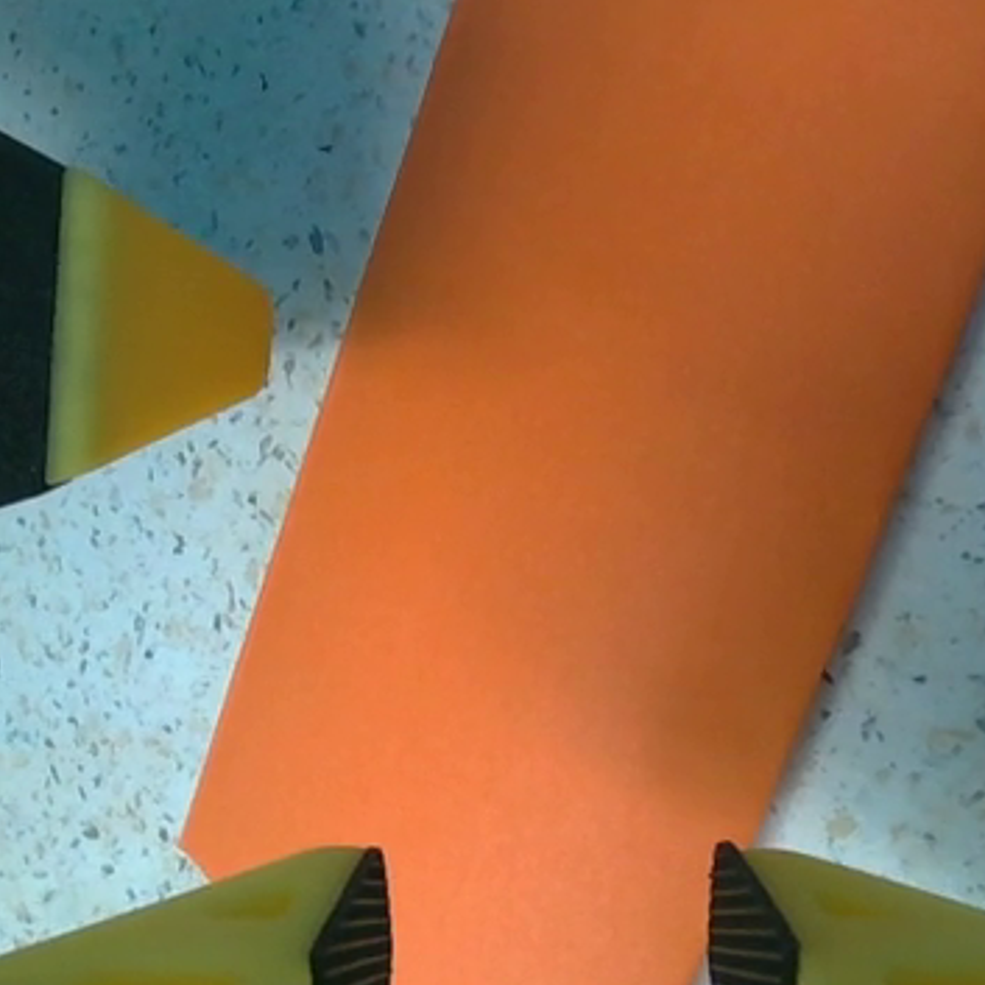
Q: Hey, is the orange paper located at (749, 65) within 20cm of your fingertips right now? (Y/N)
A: Y.
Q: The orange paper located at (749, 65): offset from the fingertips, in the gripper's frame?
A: 2.7cm to the right, then 5.9cm up, then 9.0cm forward.
